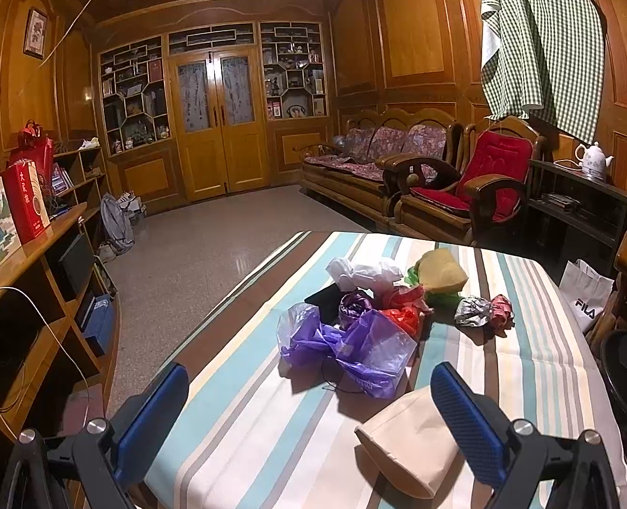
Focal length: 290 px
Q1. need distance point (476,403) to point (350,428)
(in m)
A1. 0.209m.

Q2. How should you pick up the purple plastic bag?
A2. I should pinch a gathered fold of the thin plastic gently and lift slowly so it doesn't tear or drag the other items along.

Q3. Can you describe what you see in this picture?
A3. I see my gripper in front of a cloth-covered surface with a pile of crumpled bags on it, in a wood-panelled room with wooden seating, shelves and double doors.

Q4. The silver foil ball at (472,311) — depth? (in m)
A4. 0.337m.

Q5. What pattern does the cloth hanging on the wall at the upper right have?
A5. It has a green and white checked pattern.

